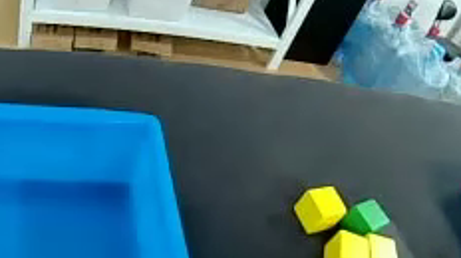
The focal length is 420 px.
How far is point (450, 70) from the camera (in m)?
1.857
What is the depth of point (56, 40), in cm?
144.0
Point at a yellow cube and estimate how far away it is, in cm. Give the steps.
Pixel: (318, 207)
Opposite edges: (298, 218), (341, 197)
Size in pixels = √((341 - 298)² + (218 - 197)²) = 48 px
Physical size ≈ 4.4 cm
Depth = focal length · physical size / size in pixels = 420 · 4.4 / 48 = 38.5 cm
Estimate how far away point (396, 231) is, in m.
0.428
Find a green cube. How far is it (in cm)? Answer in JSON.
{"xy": [366, 217], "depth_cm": 37.7}
